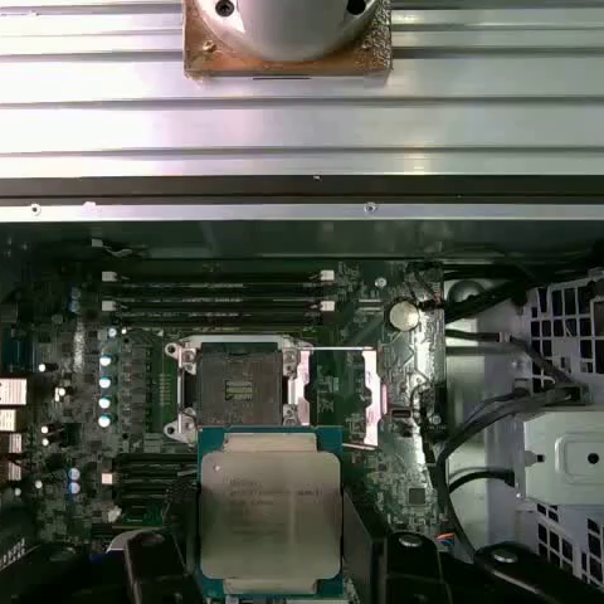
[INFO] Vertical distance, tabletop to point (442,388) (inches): 0.7
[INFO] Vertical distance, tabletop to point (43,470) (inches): 0.7
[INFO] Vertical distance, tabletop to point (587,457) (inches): 3.8
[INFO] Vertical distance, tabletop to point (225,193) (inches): 6.4
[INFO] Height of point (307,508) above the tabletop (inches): 8.2
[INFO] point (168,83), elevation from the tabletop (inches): 0.0
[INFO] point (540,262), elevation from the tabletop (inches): 1.2
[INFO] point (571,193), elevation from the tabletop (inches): 6.5
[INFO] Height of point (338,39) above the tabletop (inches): 0.7
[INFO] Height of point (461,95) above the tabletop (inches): 0.0
